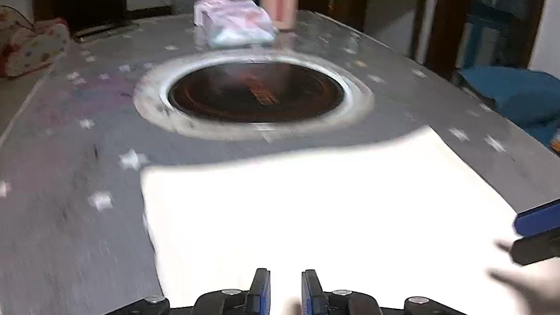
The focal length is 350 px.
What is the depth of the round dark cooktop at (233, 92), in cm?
46.3
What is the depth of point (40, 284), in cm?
18.1
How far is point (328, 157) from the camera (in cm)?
30.3
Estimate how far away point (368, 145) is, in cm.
33.7
